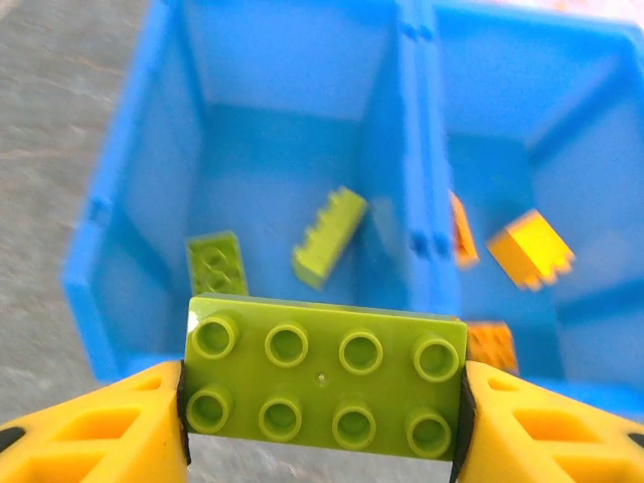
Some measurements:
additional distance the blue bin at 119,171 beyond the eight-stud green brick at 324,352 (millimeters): 91
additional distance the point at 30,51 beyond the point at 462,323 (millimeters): 247
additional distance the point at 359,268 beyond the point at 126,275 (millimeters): 84
